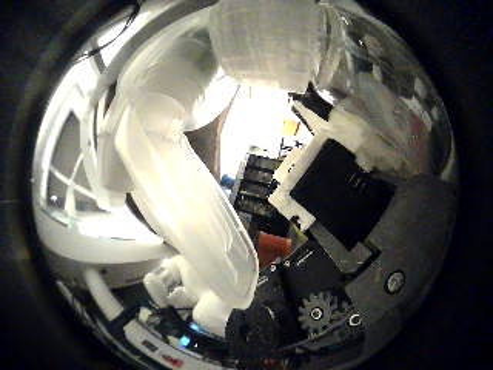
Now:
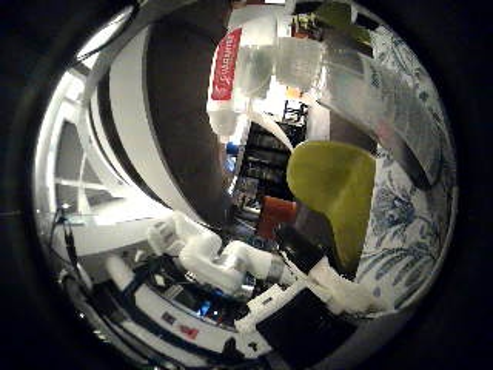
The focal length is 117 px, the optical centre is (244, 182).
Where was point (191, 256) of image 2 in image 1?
[213, 316]
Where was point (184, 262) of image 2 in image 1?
[202, 322]
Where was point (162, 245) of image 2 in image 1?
[164, 294]
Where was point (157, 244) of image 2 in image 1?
[159, 292]
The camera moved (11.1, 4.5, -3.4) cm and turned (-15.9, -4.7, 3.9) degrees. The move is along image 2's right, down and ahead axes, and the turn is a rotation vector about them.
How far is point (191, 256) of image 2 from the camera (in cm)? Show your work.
Match in image 1: (213, 316)
Lens distortion: too large to triangulate
Depth by eye ≈ 27.1 cm
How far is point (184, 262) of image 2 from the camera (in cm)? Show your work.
Match in image 1: (202, 322)
Lens distortion: too large to triangulate
Depth by eye ≈ 26.5 cm
